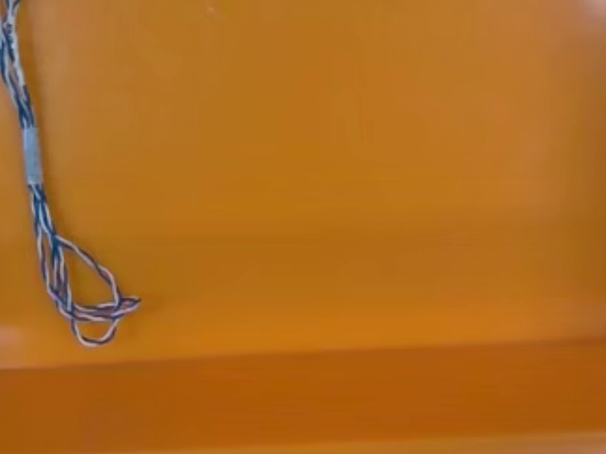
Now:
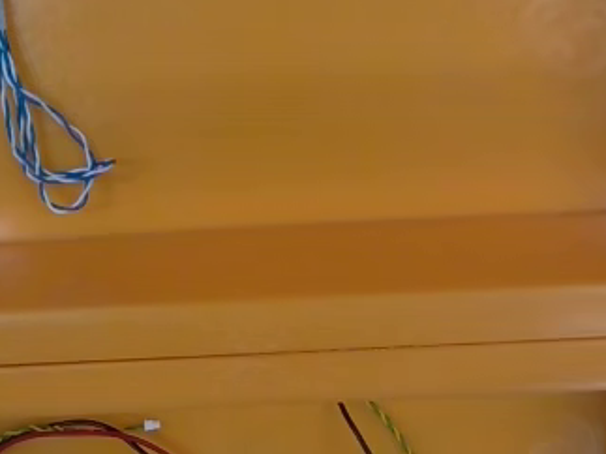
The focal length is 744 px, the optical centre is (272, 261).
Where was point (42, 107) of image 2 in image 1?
[74, 251]
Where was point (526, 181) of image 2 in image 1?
[515, 314]
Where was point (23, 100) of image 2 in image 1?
[57, 244]
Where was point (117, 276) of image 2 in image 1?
[144, 413]
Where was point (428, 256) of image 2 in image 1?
[426, 393]
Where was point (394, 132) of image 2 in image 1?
[395, 272]
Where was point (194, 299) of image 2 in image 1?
[216, 443]
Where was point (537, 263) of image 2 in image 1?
[524, 404]
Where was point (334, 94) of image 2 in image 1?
[340, 239]
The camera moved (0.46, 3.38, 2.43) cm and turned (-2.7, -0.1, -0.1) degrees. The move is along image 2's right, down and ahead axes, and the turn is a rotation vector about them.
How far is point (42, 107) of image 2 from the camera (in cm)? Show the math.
Same point in image 1: (74, 251)
Lens distortion: small
Corrected for the turn = (74, 251) rotated by (2.7, 0.1, 0.1) degrees = (75, 216)
Parallax in y = 216 - 107 = 109 px
Pixels from centre = 216 - 261 = -45 px
Depth = (focal length * move down - pixels from centre * move ahead) / parallax = (744 * 3.38 - (-45) * 2.43) / 109 = (2514.72 - (-109.35)) / 109 = 2624.07 / 109 = 24.1 cm
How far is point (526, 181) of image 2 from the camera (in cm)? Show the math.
Same point in image 1: (515, 314)
Lens distortion: small
Corrected for the turn = (515, 314) rotated by (2.7, 0.1, 0.1) degrees = (516, 279)
Parallax in y = 279 - 181 = 98 px
Pixels from centre = 279 - 261 = 18 px
Depth = (focal length * move down - pixels from centre * move ahead) / parallax = (744 * 3.38 - 18 * 2.43) / 98 = (2514.72 - 43.74) / 98 = 2470.98 / 98 = 25.2 cm
